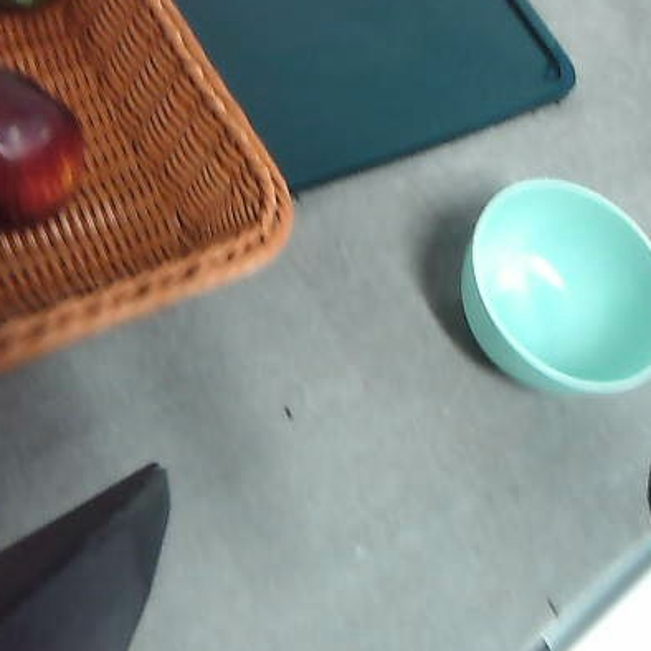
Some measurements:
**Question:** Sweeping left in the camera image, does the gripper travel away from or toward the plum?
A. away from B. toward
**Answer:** B

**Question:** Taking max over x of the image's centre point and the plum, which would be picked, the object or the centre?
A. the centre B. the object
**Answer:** A

